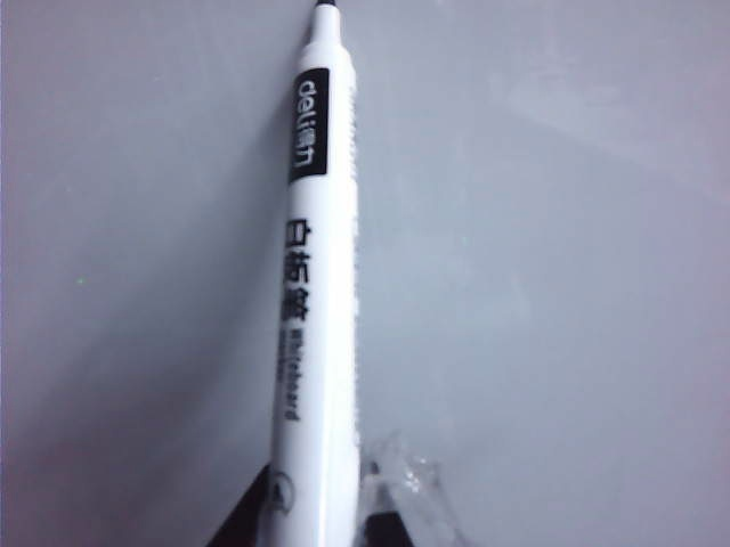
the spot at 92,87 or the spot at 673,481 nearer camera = The spot at 92,87
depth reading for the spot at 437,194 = 15.7 cm
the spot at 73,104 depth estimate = 14.4 cm
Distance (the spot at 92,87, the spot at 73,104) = 0.7 cm
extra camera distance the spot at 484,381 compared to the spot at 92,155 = 2.9 cm
